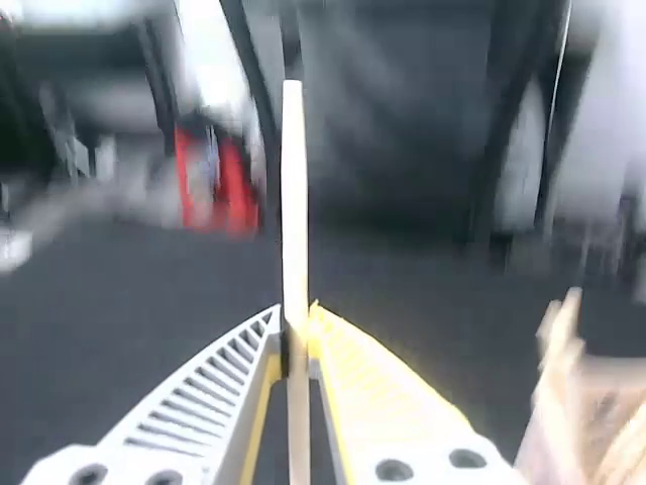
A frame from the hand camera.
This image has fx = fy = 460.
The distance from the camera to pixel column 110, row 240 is 566 mm.
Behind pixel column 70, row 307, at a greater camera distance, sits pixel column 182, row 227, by 112 mm.
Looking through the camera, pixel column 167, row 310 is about 468 mm away.
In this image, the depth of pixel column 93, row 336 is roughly 441 mm.
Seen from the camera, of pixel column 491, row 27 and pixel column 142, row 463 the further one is pixel column 491, row 27.
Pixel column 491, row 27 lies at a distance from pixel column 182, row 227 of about 468 mm.
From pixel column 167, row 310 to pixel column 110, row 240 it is 156 mm.
